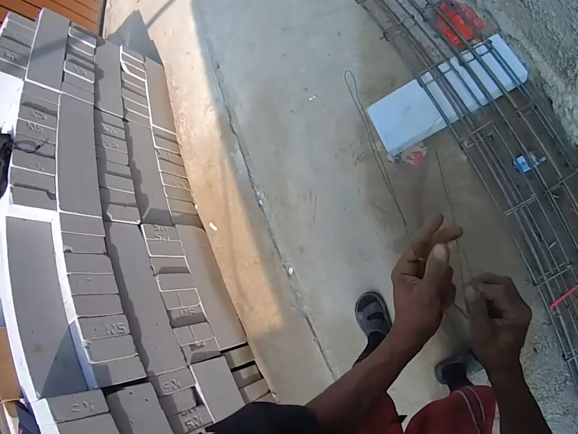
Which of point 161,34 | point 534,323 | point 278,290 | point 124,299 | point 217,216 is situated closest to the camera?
point 534,323

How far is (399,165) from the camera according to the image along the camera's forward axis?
121.2 centimetres

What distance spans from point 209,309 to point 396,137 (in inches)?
41.18

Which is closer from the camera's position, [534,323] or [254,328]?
[534,323]

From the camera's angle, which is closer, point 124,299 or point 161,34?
point 124,299

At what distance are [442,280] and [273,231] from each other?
1217 millimetres

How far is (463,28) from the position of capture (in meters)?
1.049

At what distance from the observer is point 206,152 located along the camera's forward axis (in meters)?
1.755

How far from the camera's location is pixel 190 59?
1.923 metres

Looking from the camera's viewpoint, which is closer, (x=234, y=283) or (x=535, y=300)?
(x=535, y=300)

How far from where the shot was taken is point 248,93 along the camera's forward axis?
1.661 meters

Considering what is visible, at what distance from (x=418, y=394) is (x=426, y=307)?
39.70 inches

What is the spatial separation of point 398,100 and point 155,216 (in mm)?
1134

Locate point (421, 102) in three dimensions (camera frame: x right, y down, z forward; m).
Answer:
(0.477, -0.418, 1.132)

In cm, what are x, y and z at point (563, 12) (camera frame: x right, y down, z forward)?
(65.7, -50.2, 52.1)

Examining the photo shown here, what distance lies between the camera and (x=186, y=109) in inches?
74.81

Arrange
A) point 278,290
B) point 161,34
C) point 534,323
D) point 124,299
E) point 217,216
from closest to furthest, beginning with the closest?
point 534,323
point 124,299
point 278,290
point 217,216
point 161,34

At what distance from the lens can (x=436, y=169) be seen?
113.1 cm

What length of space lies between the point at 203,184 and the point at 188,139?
0.313 m

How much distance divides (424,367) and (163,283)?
3.462 ft

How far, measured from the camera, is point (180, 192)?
1.709 metres

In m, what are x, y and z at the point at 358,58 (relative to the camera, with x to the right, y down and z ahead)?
(0.279, -0.667, 1.314)

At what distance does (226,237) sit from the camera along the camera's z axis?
1636 mm
